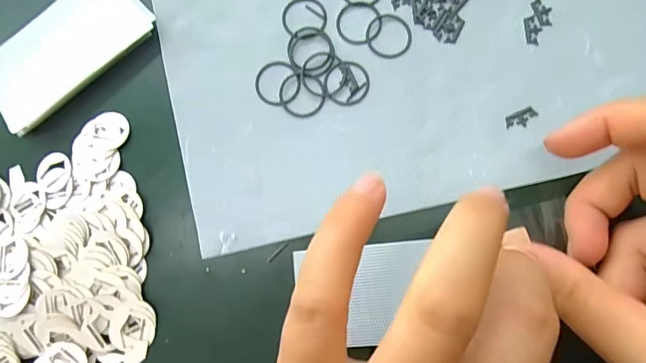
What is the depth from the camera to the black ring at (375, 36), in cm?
19.8
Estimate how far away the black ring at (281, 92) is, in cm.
19.5
